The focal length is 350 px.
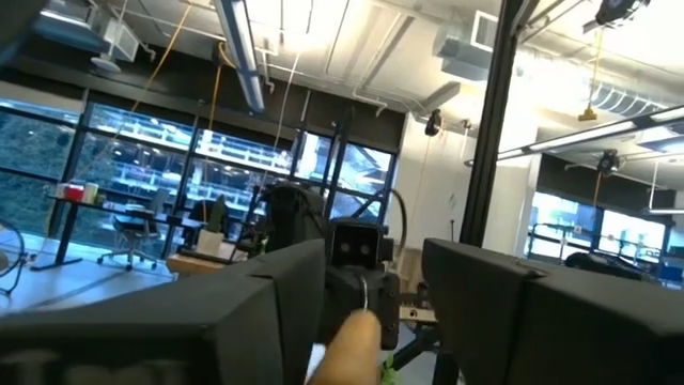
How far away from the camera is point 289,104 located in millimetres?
5128

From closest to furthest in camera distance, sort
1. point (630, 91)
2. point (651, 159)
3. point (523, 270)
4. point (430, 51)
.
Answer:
point (523, 270) < point (630, 91) < point (430, 51) < point (651, 159)

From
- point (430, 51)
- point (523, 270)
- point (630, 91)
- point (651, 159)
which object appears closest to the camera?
point (523, 270)

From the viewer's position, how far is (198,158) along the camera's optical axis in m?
4.832

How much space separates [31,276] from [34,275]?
4.5cm

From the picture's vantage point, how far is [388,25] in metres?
3.570

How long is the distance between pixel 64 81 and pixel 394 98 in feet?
14.968

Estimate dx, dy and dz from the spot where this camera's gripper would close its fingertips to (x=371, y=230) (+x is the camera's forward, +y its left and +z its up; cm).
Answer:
(21.9, -1.5, -1.3)

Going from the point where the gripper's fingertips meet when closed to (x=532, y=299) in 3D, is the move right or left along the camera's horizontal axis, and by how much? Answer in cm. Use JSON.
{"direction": "right", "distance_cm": 2.2}

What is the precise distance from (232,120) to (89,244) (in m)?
2.462

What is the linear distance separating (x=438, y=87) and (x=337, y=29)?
5.030 ft

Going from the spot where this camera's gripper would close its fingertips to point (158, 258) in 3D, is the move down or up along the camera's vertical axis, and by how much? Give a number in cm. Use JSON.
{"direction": "down", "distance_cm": 79.0}

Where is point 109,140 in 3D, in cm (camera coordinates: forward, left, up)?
(469.8, 322.0, 76.2)

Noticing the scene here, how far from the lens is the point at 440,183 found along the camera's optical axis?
5.054 metres

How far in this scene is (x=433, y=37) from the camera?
11.826ft

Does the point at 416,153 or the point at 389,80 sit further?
the point at 416,153

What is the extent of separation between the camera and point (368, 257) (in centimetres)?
32.9

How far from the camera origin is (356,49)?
13.372 ft

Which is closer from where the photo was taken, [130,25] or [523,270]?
[523,270]

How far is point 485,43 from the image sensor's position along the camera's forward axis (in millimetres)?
2969

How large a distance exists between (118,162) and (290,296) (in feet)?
18.221

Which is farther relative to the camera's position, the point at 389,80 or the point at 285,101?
the point at 285,101

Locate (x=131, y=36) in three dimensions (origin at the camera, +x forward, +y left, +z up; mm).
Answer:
(4657, 2891, 2167)

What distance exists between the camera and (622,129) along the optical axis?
286.9 cm

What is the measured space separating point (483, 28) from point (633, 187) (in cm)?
393.4

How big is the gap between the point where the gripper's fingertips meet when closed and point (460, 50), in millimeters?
3380

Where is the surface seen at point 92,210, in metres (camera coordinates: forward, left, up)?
(4.459, 3.281, -0.181)
